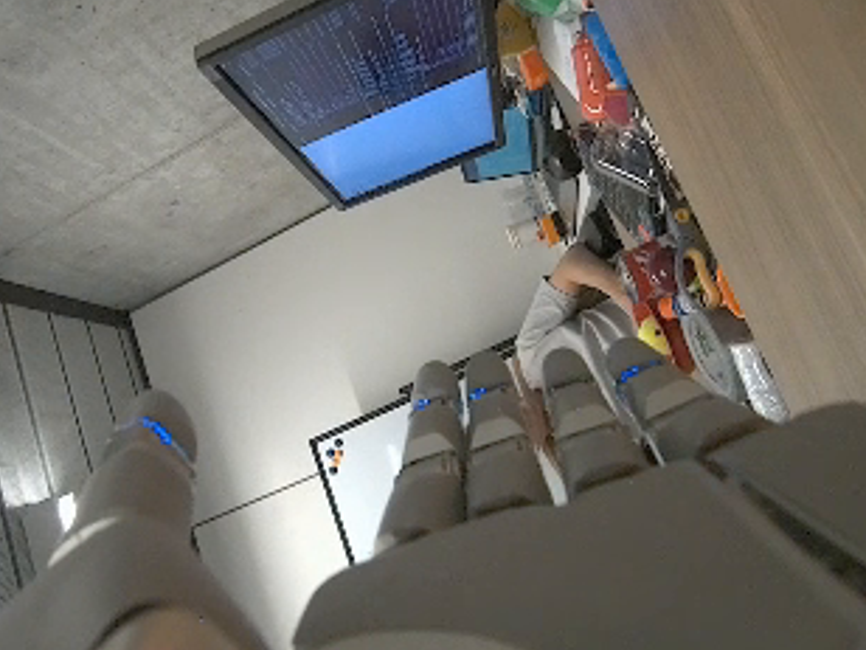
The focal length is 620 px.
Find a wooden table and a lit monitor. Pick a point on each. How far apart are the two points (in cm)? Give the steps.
Wooden table: pixel (861, 91), depth ≈ 25.5 cm
Lit monitor: pixel (355, 60), depth ≈ 87.8 cm
Offset across the image ≈ 34.5 cm
Depth offset = 87.8 - 25.5 = 62.3 cm
Total distance = sqrt(offset across the image^2 + depth offset^2) = sqrt(34.5^2 + 62.3^2) = 71.2 cm
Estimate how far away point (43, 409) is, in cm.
201.7
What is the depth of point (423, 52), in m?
0.91
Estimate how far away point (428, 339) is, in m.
2.27
